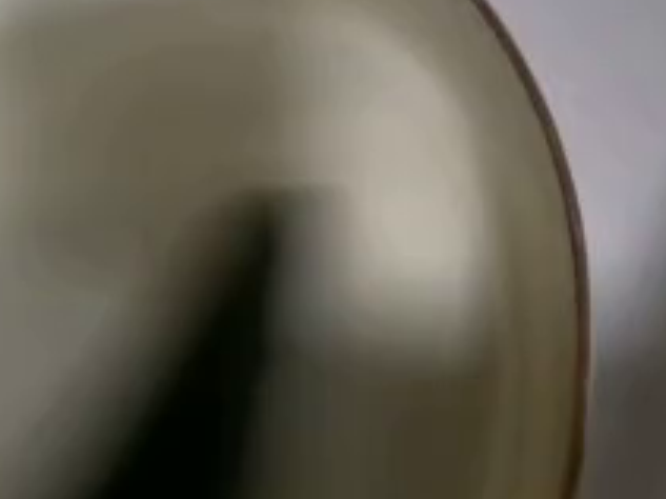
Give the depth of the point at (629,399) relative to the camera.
14.1 cm

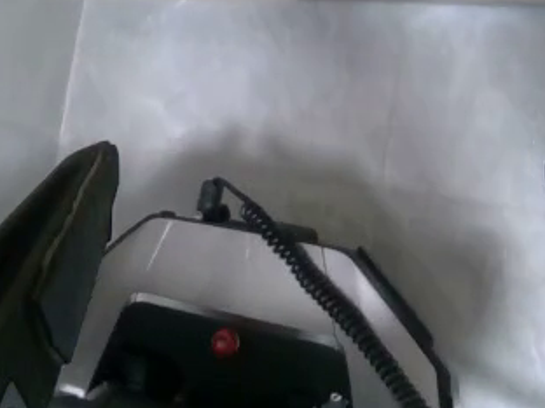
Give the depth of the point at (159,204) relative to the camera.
91.3 cm

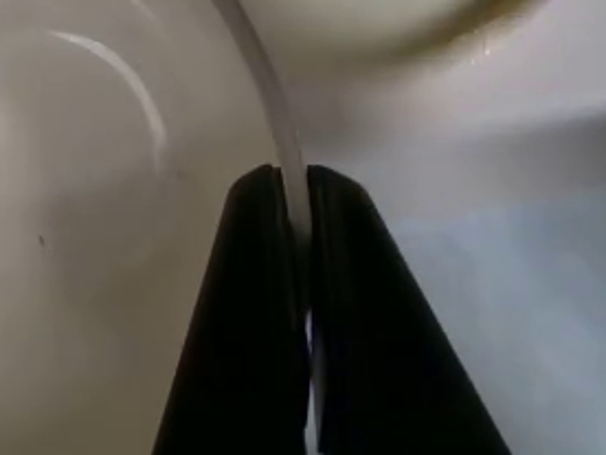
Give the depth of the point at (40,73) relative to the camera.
17.4 cm

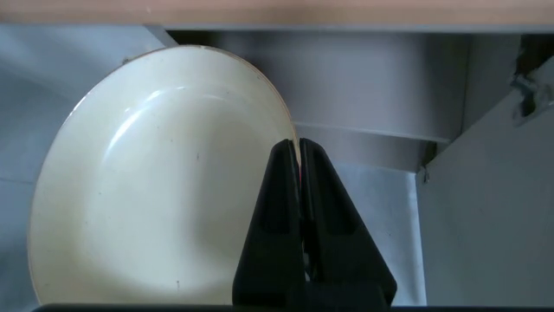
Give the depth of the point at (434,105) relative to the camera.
51.8 cm

